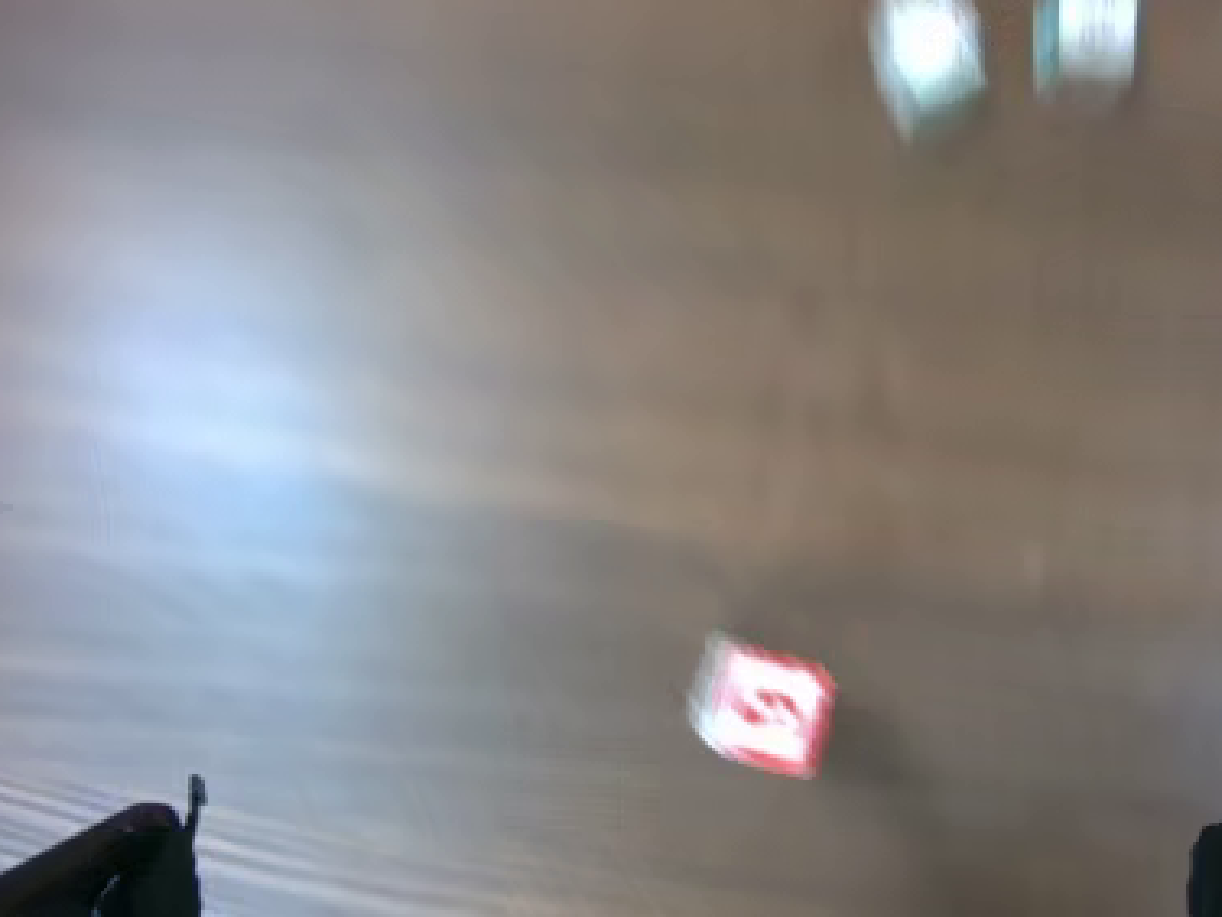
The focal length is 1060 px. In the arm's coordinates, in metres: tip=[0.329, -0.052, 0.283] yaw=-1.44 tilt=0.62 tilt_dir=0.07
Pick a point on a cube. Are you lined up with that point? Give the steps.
Cube: at (765, 691)
Going straight down, the gripper lands at: (670, 706)
Offset right in the image ≈ 0.026 m
Offset up in the image ≈ 0.009 m
Image right, in the arm's axes = (cos(yaw), sin(yaw)) = (cos(-1.44), sin(-1.44)) = (0.130, -0.991)
Image up, in the arm's axes = (-sin(yaw), cos(yaw)) = (0.991, 0.130)
Move = offset right · image right + offset up · image up = 0.026 · (0.130, -0.991) + 0.009 · (0.991, 0.130) = (0.012, -0.025) m
Goal = tip + move = (0.329, -0.052) + (0.012, -0.025) = (0.341, -0.077) m
Length of the move = √(0.012² + (-0.025)²) = 0.028 m
Lined up (within 0.02 m)? 0.028 ≥ 0.02, so no
